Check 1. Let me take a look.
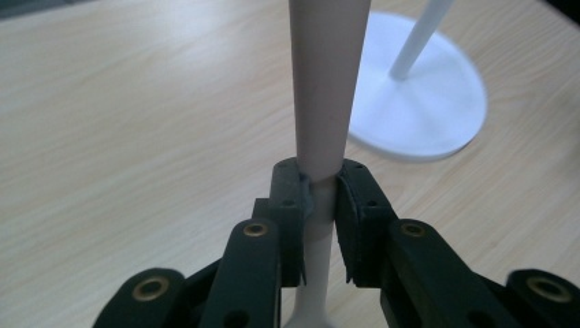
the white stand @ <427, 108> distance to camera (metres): 0.317
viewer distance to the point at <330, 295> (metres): 0.230
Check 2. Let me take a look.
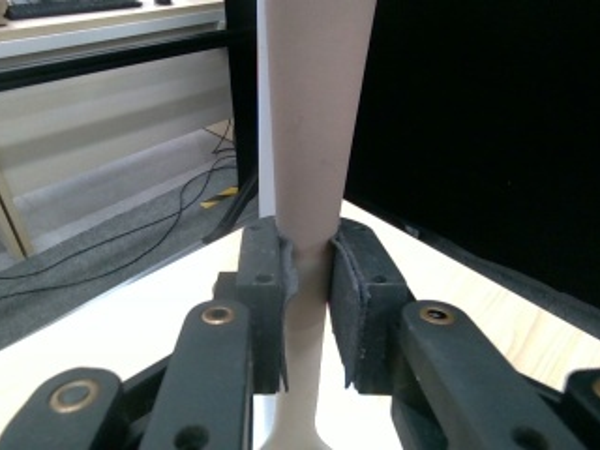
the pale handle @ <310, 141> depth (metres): 0.081
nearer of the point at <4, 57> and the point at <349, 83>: point at <349, 83>
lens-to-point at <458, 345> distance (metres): 0.066
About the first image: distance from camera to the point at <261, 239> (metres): 0.068
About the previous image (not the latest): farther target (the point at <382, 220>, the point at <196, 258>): point at <196, 258>
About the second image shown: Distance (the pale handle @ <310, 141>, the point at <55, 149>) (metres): 1.551
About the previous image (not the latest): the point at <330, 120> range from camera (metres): 0.083
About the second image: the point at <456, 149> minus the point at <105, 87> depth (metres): -0.342
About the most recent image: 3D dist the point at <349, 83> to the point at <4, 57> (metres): 1.373
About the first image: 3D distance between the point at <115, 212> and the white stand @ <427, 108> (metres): 0.313
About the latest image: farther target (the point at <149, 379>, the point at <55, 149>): point at <55, 149>
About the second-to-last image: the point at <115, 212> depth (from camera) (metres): 0.235
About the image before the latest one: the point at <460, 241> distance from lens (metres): 0.265
